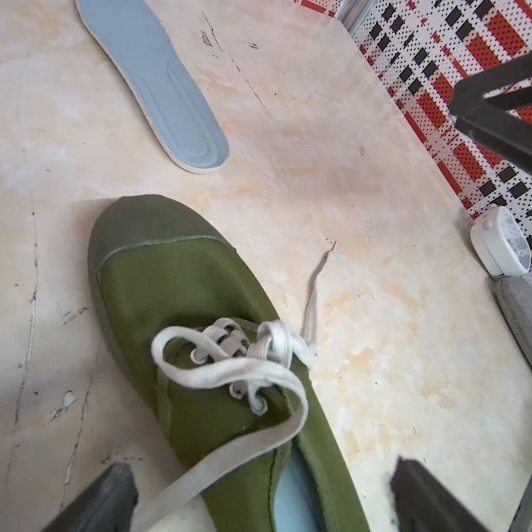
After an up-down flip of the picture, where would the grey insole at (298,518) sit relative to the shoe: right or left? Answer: Right
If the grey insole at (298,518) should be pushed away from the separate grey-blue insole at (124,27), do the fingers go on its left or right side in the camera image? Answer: Left
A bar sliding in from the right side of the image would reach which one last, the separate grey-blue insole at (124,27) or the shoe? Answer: The separate grey-blue insole
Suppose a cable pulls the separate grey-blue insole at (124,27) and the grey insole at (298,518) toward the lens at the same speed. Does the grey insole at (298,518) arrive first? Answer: Yes
